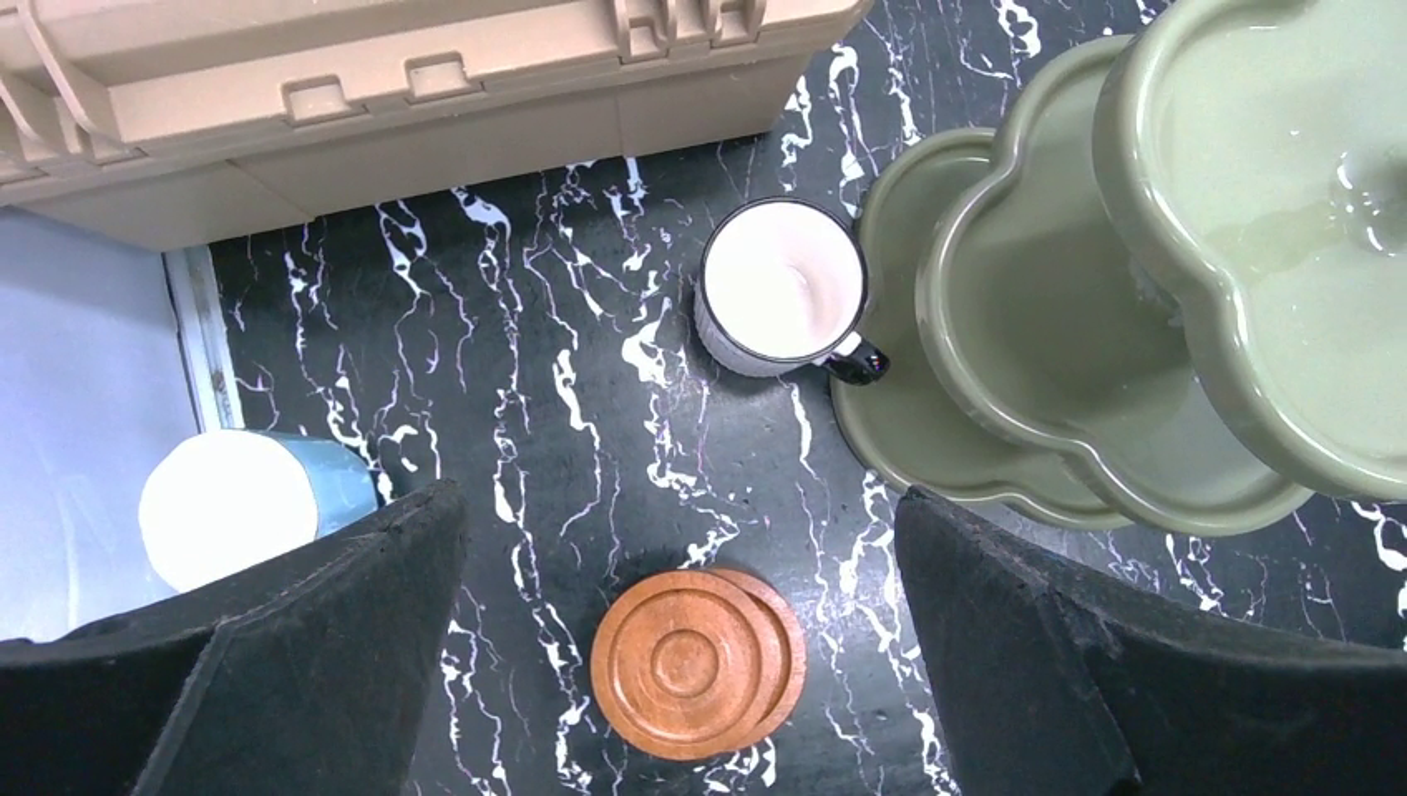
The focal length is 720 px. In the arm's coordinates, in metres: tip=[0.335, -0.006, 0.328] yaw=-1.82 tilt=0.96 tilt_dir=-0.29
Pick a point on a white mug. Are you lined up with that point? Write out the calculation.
White mug: at (783, 274)
Going straight down, the gripper lands at: (652, 471)
Error right in the picture ≈ 0.065 m
Error up in the picture ≈ 0.104 m
Picture right, in the arm's axes = (cos(yaw), sin(yaw)) = (cos(-1.82), sin(-1.82)) = (-0.247, -0.969)
Picture up, in the arm's axes = (-sin(yaw), cos(yaw)) = (0.969, -0.247)
Move = error right × picture right + error up × picture up = 0.065 × (-0.247, -0.969) + 0.104 × (0.969, -0.247) = (0.085, -0.089) m
Goal = tip + move = (0.335, -0.006) + (0.085, -0.089) = (0.420, -0.095) m
Length of the move = √(0.085² + (-0.089)²) = 0.123 m
Lined up (within 0.02 m)? 0.123 ≥ 0.02, so no
